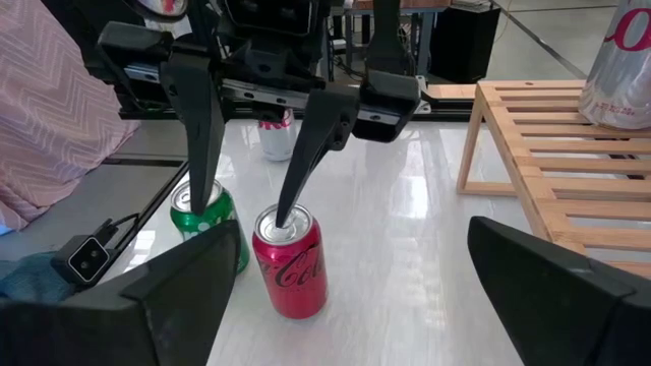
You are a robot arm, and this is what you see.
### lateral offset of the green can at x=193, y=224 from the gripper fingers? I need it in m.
left by 0.145

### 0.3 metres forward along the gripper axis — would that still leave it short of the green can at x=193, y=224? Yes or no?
no

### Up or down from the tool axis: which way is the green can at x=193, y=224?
down

